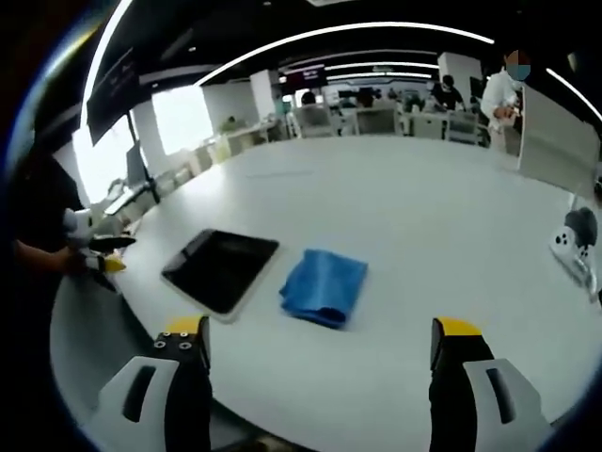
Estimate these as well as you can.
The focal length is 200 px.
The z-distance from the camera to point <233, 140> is 362.9 centimetres.
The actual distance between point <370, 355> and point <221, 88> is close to 670.1 centimetres.
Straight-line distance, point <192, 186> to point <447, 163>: 106.7 centimetres.
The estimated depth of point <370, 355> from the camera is 16.9 centimetres.
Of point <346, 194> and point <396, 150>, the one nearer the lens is point <346, 194>.
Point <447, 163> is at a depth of 55.1 centimetres.
